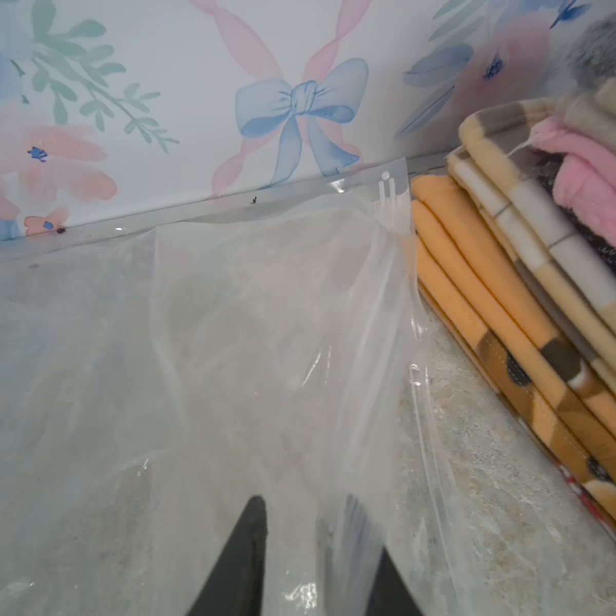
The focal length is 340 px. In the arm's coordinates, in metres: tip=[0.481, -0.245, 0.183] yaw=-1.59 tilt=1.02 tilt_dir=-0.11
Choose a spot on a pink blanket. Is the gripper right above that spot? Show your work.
Pink blanket: pixel (597, 187)
Going straight down, the gripper lands at: (272, 526)
Error right in the picture ≈ 0.206 m
Error up in the picture ≈ 0.185 m
Picture right, in the arm's axes = (cos(yaw), sin(yaw)) = (cos(-1.59), sin(-1.59)) = (-0.019, -1.000)
Picture up, in the arm's axes = (-sin(yaw), cos(yaw)) = (1.000, -0.019)
Move = error right * picture right + error up * picture up = 0.206 * (-0.019, -1.000) + 0.185 * (1.000, -0.019) = (0.181, -0.210) m
New position = tip + move = (0.481, -0.245) + (0.181, -0.210) = (0.662, -0.455) m
Distance to move = sqrt(0.181^2 + (-0.210)^2) = 0.277 m
Lined up (within 0.02 m)? 0.277 >= 0.02, so no
